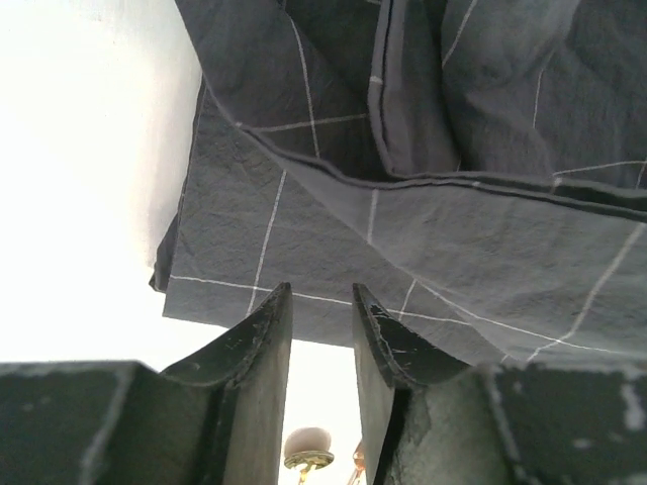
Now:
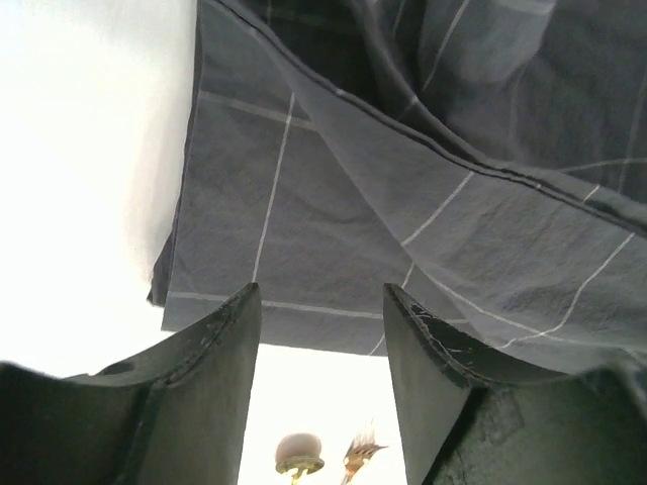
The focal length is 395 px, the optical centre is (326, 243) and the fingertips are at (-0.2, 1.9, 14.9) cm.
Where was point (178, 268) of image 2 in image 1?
[182, 249]
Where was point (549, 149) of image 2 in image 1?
[571, 144]
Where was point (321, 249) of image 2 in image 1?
[332, 236]
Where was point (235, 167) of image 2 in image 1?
[244, 146]
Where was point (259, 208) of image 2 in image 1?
[268, 190]
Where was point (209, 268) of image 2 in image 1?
[214, 251]
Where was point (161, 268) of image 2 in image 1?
[164, 250]
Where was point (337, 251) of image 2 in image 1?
[348, 238]
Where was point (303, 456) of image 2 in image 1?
[313, 450]
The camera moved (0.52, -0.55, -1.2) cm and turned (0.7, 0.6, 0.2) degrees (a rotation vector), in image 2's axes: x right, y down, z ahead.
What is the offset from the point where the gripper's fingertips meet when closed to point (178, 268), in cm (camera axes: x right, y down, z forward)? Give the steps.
In image 1: (182, 249)
Lens distortion: small, but there's too little parallax to triangulate reliably
Depth: about 20.2 cm
Right of the camera = (x - centre x) * depth / focal length = (178 - 326) * 20.2 / 395 = -7.6 cm
Down from the camera = (y - centre y) * depth / focal length = (268 - 243) * 20.2 / 395 = 1.3 cm
From the fingertips = (right, down, depth) - fingertips = (-7.6, 1.3, 20.2) - (-0.2, 1.9, 14.9) = (-7.4, -0.6, 5.3) cm
Would the fingertips close on that exact spot? no
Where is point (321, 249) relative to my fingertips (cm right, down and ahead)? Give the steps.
In image 1: (332, 236)
Lens distortion: small
Without the rotation = (332, 236) rotated by (-0.7, -0.6, -0.2) degrees = (328, 241)
Shift in y = 241 - 249 = -8 px, too small to triangulate
Depth: about 22.0 cm
Right of the camera = (x - centre x) * depth / focal length = (321 - 326) * 22.0 / 395 = -0.3 cm
Down from the camera = (y - centre y) * depth / focal length = (249 - 243) * 22.0 / 395 = 0.3 cm
From the fingertips = (right, down, depth) - fingertips = (-0.3, 0.3, 22.0) - (-0.2, 1.9, 14.9) = (-0.1, -1.6, 7.1) cm
Would the fingertips close on that exact spot? no
